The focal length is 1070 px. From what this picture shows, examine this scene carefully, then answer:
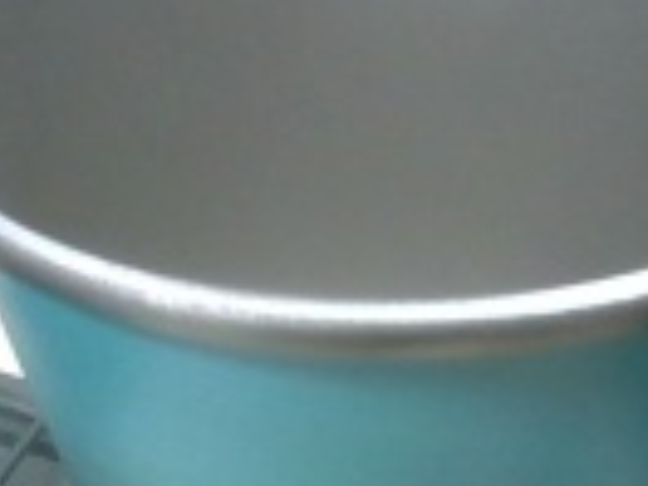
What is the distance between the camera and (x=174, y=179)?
0.139 meters

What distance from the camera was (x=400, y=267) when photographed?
153 millimetres

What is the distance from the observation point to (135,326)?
0.069 m

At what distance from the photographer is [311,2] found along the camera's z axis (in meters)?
0.141

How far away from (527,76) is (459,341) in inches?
3.20

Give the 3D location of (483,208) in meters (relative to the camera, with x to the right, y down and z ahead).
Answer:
(0.021, -0.004, 0.147)

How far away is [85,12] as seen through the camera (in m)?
0.107

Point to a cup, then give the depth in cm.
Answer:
(395, 380), 6.8 cm

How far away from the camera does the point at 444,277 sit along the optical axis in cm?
15.2

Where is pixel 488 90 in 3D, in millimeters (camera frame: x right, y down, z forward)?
(21, -19, 142)

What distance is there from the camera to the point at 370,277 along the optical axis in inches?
6.04

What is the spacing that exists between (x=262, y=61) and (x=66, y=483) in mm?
113

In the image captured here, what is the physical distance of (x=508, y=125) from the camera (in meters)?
0.142

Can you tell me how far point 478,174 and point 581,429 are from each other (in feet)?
0.246
